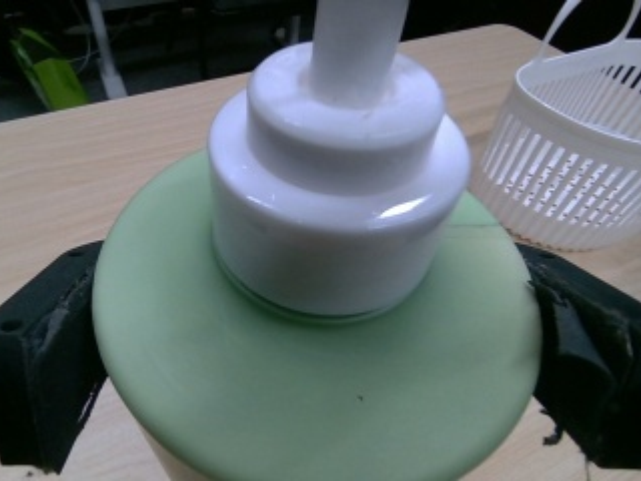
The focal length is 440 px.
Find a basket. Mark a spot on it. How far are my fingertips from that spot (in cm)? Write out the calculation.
Where the fingertips would meet: pixel (303, 269), depth ≈ 11.4 cm
Basket: pixel (583, 171), depth ≈ 26.7 cm
Forward = object depth − fingertip depth = 26.7 − 11.4 = 15.3 cm
Right of the fingertips ≈ 18.7 cm
Down from the fingertips ≈ -5.1 cm
Straight-line distance = √(forward² + right² + down²) = √(15.3² + 18.7² + (-5.1)²) = 24.7 cm
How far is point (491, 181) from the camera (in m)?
0.322
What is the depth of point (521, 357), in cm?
6.5
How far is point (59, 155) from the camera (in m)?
0.384
